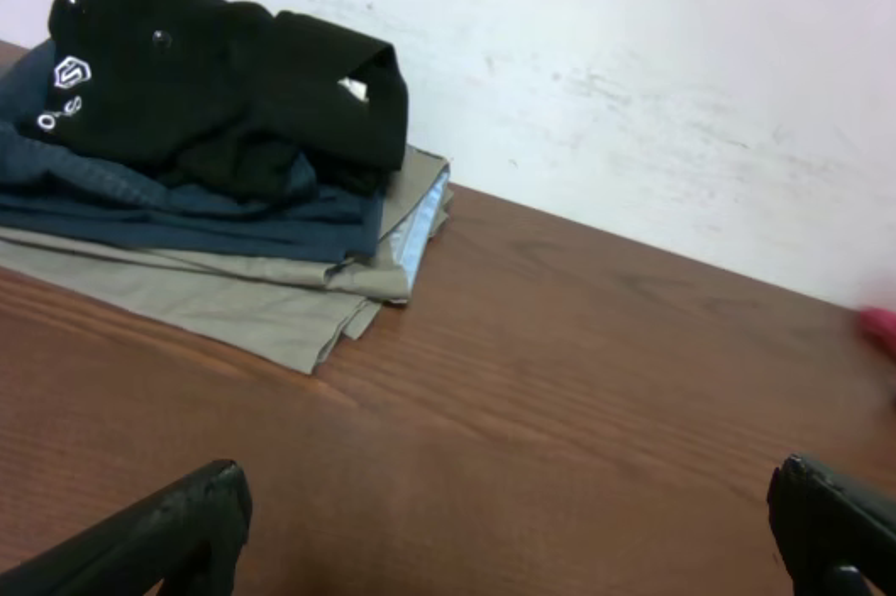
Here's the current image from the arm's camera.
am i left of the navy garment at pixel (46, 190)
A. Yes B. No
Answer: B. No
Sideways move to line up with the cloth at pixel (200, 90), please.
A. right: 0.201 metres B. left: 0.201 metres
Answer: B. left: 0.201 metres
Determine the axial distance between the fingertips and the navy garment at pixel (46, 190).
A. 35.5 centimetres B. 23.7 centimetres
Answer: B. 23.7 centimetres
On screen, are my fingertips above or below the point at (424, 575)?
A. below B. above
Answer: B. above
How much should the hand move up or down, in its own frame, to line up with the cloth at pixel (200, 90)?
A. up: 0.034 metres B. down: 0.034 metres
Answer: A. up: 0.034 metres
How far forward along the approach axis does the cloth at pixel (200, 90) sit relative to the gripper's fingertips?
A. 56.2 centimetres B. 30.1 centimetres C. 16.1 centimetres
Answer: B. 30.1 centimetres
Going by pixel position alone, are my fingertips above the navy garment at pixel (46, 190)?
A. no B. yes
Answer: A. no
